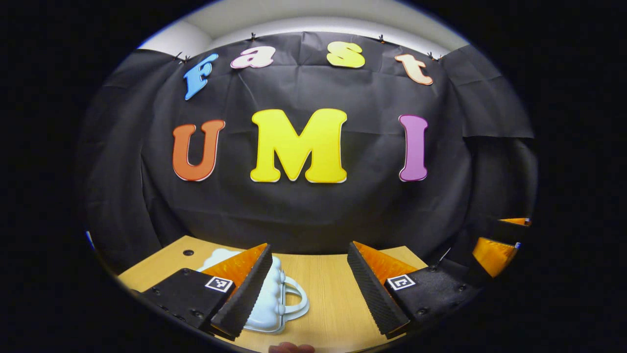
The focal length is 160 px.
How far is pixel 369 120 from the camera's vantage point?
0.520m

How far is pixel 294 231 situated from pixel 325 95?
1.948 feet

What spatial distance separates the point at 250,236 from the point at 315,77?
771 mm

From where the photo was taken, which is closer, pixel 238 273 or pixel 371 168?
pixel 238 273

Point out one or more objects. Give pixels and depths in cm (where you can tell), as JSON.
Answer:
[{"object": "wooden table", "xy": [338, 294], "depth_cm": 35.4}, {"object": "pale blue-white suitcase", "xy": [267, 304]}]

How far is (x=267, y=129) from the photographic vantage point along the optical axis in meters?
0.518

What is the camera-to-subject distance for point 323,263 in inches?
20.80

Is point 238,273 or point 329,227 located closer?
point 238,273

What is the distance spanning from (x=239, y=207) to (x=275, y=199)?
150 millimetres

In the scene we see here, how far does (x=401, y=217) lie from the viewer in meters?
0.558

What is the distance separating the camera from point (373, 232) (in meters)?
0.566

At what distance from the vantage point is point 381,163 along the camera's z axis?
0.536 metres

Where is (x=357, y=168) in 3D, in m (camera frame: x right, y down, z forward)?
(0.159, -0.043, 0.536)

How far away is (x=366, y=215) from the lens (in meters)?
0.558

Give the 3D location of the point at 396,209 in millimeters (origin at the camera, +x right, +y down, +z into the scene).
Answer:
(335, 136, 555)

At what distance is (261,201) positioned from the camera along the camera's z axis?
543 millimetres

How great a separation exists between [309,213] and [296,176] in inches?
6.09
